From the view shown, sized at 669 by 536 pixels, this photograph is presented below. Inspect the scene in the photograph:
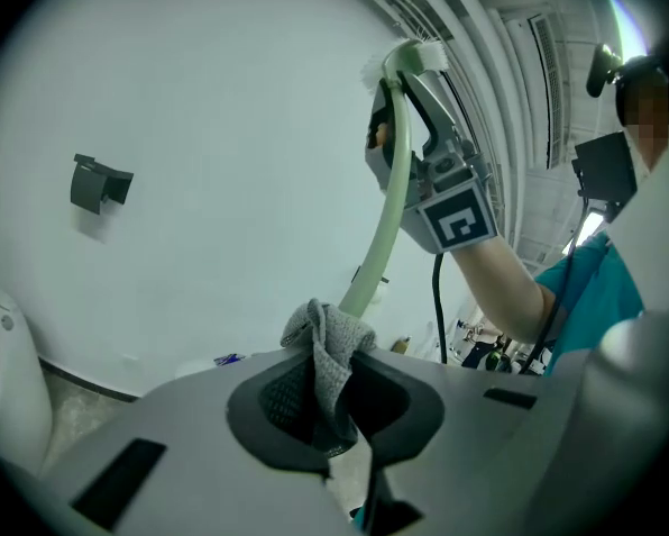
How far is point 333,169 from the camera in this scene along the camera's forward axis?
0.61 metres

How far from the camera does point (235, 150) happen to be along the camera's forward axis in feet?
1.35

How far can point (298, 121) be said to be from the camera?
0.47 meters

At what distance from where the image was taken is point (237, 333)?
63.2cm

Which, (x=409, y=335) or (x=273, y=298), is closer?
(x=273, y=298)

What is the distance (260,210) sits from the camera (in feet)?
1.74

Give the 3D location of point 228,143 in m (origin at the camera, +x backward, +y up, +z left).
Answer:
(-0.393, 0.385, 0.326)

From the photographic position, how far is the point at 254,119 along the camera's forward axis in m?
0.40

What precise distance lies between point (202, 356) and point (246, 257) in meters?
0.49

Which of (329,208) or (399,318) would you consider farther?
(399,318)

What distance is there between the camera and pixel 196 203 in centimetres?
41.1

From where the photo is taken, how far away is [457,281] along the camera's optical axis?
6.105 ft

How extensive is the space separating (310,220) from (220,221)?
0.33 m

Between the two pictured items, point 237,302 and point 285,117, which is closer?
point 285,117

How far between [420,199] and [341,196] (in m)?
0.60

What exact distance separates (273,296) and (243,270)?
0.549 feet

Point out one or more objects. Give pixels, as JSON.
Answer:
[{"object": "handle", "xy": [383, 235]}, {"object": "cloth", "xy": [328, 352]}]

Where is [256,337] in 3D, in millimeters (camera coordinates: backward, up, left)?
(-688, -315, 346)
